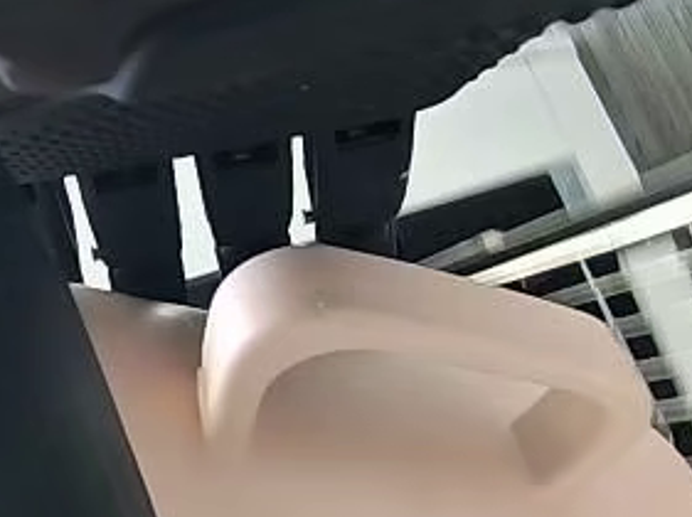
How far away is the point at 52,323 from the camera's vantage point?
2.36 inches

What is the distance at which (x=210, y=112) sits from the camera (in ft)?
0.256

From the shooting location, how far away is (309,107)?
0.270 ft

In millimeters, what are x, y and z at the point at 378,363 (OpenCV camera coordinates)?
(4, 14, 107)

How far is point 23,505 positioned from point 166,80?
0.124 ft

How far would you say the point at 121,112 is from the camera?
7.3 centimetres

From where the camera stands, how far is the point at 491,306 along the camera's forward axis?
10.6 cm

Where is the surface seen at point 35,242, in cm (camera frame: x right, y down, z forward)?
(-2.7, -0.1, 6.1)

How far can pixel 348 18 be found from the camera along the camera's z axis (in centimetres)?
6.5

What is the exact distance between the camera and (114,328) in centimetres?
9.2

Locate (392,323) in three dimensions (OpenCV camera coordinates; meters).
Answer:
(0.005, 0.008, 0.094)

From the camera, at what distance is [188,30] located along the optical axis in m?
0.060

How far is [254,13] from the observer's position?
60 millimetres
